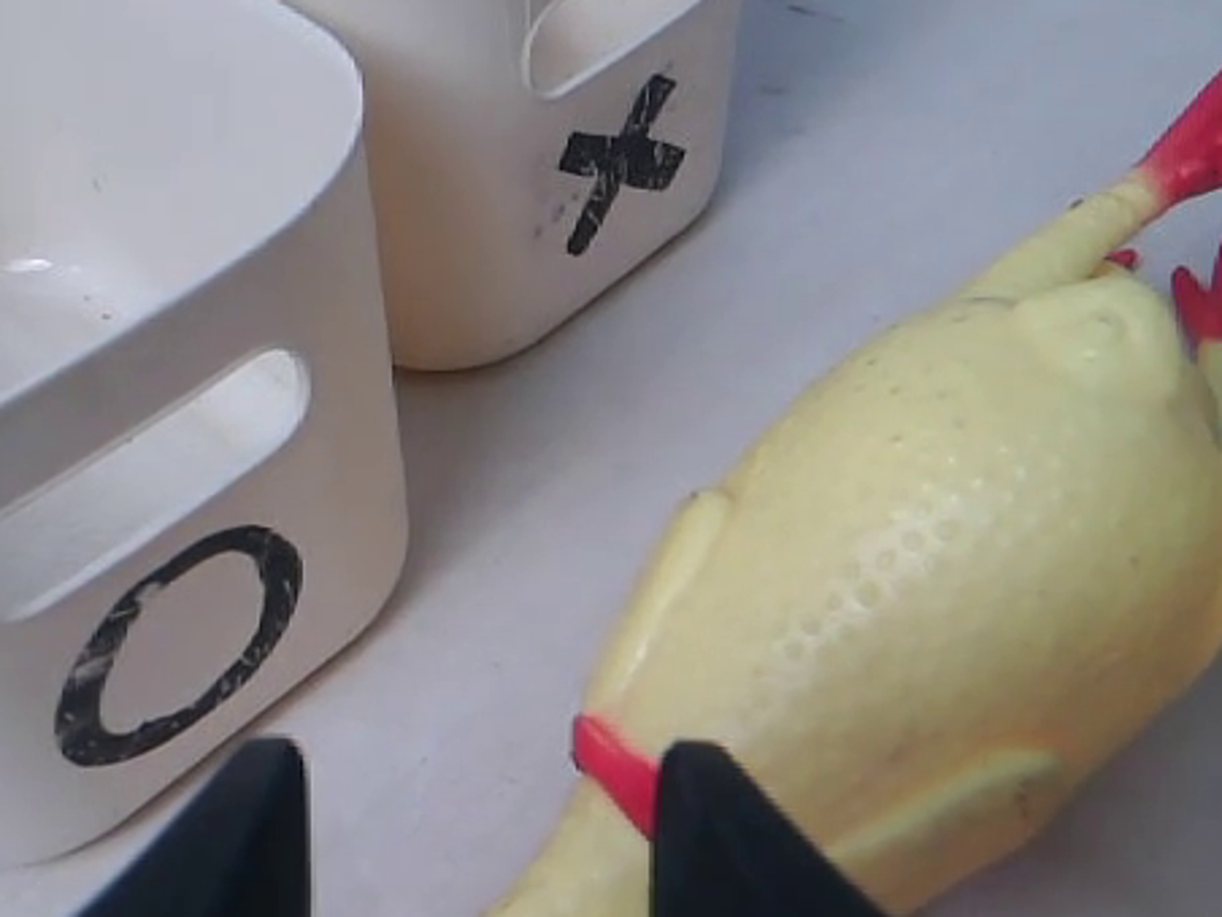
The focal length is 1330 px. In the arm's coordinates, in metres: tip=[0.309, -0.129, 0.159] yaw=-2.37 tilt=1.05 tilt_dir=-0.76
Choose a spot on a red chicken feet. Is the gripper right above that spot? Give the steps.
Red chicken feet: at (1215, 147)
Going straight down, the gripper lands: below the image
Offset right in the image ~ 0.158 m
Offset up in the image ~ 0.195 m
Image right, in the arm's axes = (cos(yaw), sin(yaw)) = (cos(-2.37), sin(-2.37)) = (-0.717, -0.697)
Image up, in the arm's axes = (-sin(yaw), cos(yaw)) = (0.697, -0.717)
Move = offset right * image right + offset up * image up = 0.158 * (-0.717, -0.697) + 0.195 * (0.697, -0.717) = (0.023, -0.250) m
Goal = tip + move = (0.309, -0.129) + (0.023, -0.250) = (0.332, -0.379) m
Length of the move = sqrt(0.023**2 + (-0.250)**2) = 0.251 m
Lined up (within 0.02 m)? 0.251 >= 0.02, so no
